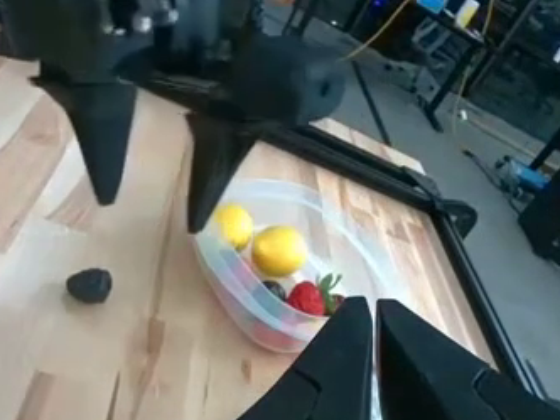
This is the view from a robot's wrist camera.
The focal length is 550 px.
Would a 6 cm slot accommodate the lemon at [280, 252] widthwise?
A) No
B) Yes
B

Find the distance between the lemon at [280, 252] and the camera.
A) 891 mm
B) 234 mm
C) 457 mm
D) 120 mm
C

